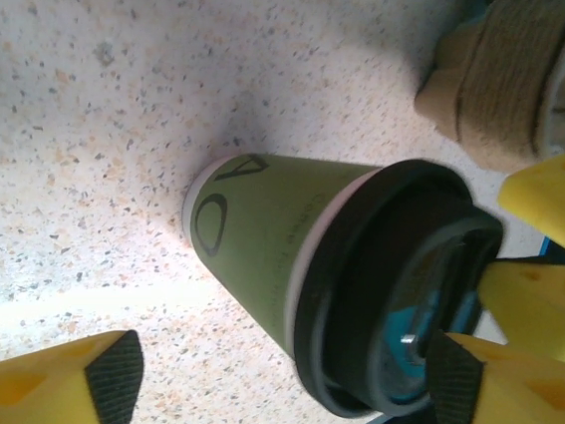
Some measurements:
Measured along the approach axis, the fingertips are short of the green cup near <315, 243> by 2.9 cm.
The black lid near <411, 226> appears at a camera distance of 10.9 cm.
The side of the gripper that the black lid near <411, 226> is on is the right.
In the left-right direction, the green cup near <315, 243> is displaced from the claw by 0.9 cm to the right.
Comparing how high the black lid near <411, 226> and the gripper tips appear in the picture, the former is higher.
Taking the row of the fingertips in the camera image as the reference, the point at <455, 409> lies below it.
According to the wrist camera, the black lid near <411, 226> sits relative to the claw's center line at 1.9 cm up.
